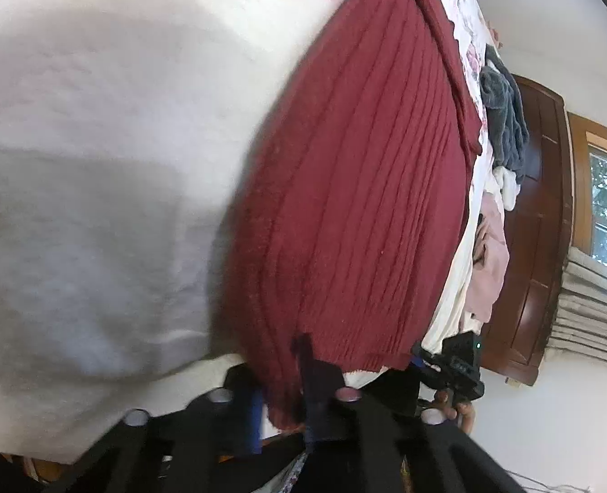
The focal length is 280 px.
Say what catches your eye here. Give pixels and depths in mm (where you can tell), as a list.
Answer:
- dark wooden headboard (542, 233)
- white blanket (72, 166): 47 mm
- dark red ribbed knit garment (356, 198): 150 mm

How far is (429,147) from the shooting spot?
0.765ft

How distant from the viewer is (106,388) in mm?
69

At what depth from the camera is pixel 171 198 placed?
0.072 metres

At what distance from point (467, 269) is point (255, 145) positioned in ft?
2.823

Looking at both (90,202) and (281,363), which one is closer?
(90,202)

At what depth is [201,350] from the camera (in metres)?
0.099

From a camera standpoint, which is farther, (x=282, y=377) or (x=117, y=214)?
(x=282, y=377)

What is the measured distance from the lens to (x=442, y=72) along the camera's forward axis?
9.97 inches

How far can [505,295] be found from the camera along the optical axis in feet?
3.440

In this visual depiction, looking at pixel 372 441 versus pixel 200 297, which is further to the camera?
pixel 200 297

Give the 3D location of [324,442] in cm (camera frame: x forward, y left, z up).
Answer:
(5.8, -0.6, -5.0)

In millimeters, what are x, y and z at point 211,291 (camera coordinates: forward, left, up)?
(95, 33, -16)

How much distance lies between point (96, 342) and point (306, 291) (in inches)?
3.74

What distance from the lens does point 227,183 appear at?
8.5 centimetres

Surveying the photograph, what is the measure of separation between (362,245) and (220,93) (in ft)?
0.410

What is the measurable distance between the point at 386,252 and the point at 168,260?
162 millimetres

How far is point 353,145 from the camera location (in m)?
0.135
